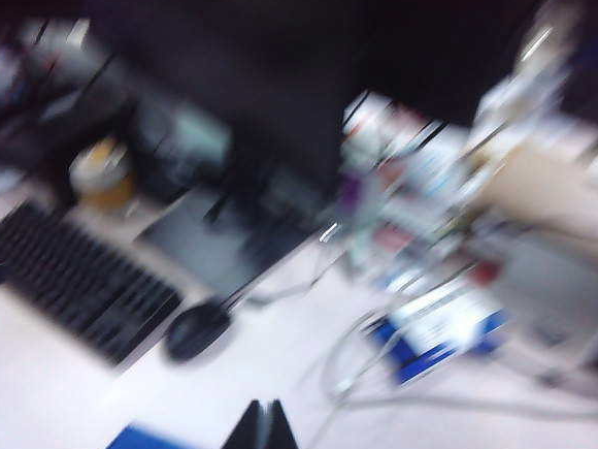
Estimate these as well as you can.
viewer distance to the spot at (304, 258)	807 mm
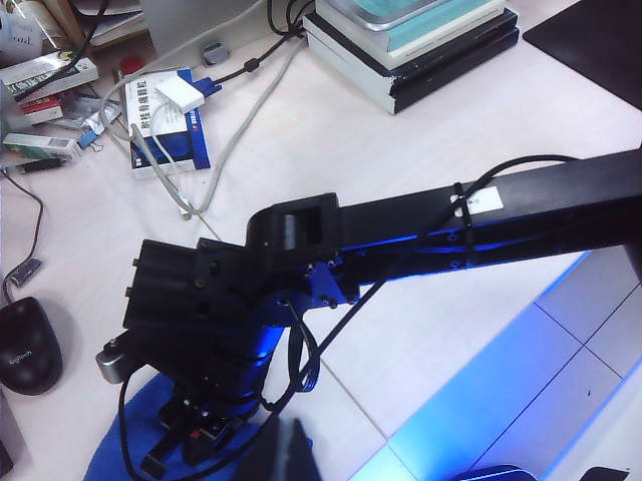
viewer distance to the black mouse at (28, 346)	453 mm
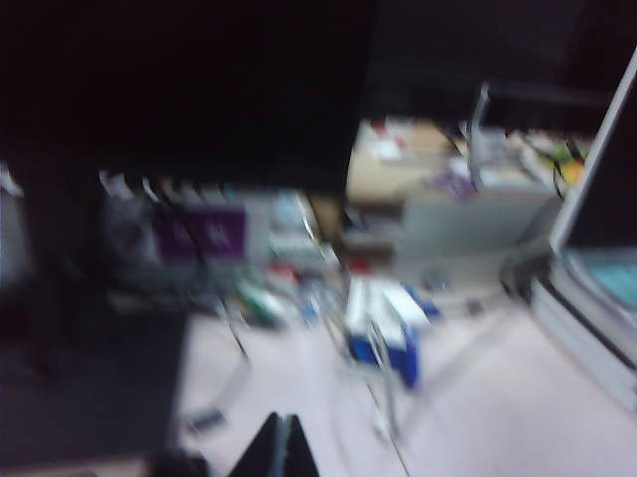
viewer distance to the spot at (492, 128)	820 mm
